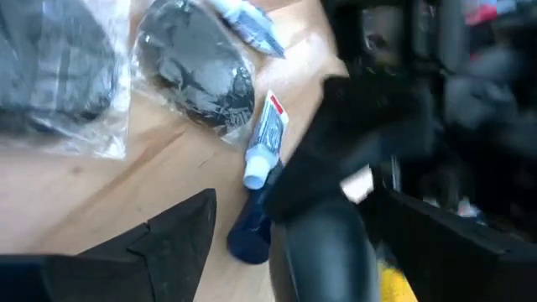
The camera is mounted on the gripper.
Suppose you drive the end effector forward by 20 millimetres. Would you still come up short of the dark blue tube at x=248, y=236?

yes

Which way should you move, and how far in each direction, so you point directly at the dark blue tube at x=248, y=236? A rough figure will do. Spell it out.

left: twenty-three millimetres, then down: forty-nine millimetres

